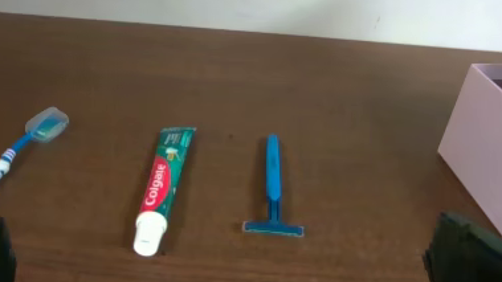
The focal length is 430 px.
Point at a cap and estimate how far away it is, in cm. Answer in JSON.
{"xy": [151, 224], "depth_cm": 28.6}
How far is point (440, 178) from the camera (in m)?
0.370
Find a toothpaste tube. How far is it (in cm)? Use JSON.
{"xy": [175, 137], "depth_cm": 38.0}
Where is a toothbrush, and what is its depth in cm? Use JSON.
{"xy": [48, 123], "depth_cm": 39.1}
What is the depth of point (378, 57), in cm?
57.3
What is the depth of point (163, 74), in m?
0.506
